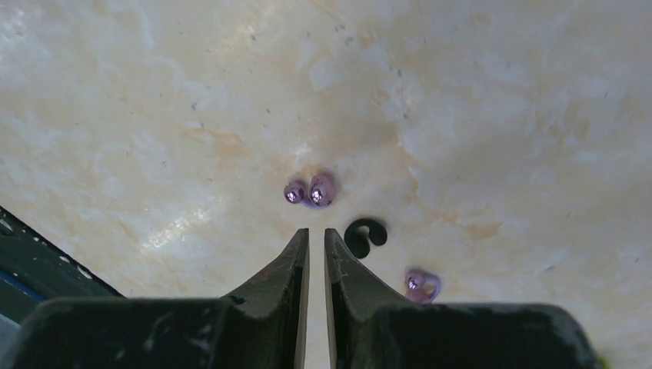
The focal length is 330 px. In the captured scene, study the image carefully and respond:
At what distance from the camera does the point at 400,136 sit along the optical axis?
176 mm

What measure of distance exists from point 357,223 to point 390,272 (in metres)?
0.051

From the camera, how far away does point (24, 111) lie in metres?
0.189

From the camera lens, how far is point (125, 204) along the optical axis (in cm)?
22.1

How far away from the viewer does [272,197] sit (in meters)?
0.206

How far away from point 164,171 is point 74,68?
69 millimetres

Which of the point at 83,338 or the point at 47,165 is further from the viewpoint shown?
the point at 47,165

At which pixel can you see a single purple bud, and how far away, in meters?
(422, 285), 0.232 meters

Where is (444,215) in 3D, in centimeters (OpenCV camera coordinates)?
(7.2, 1.7, 20.1)

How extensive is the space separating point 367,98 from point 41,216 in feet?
0.801

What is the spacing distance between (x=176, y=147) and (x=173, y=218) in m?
0.057

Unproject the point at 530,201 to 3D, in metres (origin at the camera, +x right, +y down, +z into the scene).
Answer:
(0.118, 0.009, 0.190)

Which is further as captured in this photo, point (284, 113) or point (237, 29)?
point (284, 113)

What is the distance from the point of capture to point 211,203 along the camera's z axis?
0.214 metres

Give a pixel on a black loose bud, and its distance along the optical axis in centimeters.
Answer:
(363, 236), 21.2 centimeters

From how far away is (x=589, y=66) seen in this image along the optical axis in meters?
0.148

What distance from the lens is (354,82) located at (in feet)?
0.533

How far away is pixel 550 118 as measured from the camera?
0.534 ft

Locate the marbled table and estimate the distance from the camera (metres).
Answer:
[154,115], 0.183 metres

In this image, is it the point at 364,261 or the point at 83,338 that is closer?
the point at 83,338
